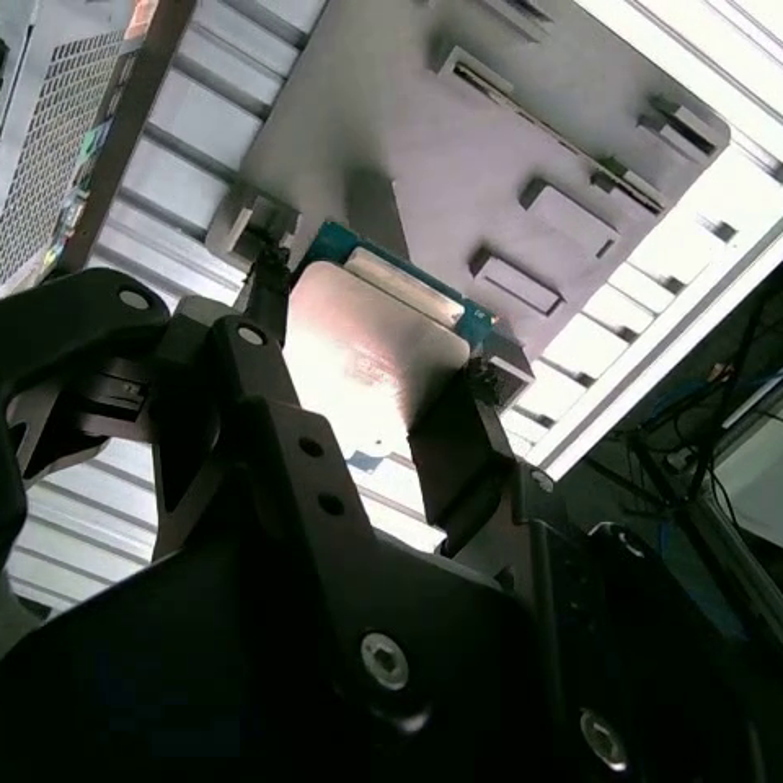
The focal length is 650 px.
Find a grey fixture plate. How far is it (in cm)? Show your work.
Pixel: (367, 105)
Edge pixels: (301, 59), (639, 240)
Size in the image = sqrt((639 - 301)^2 + (240 - 59)^2) = 383 px
True size ≈ 21.5 cm
Distance = focal length * true size / size in the image = 650 * 21.5 / 383 = 36.5 cm
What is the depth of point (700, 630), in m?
0.094
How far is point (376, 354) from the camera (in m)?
0.149
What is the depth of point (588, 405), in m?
0.444
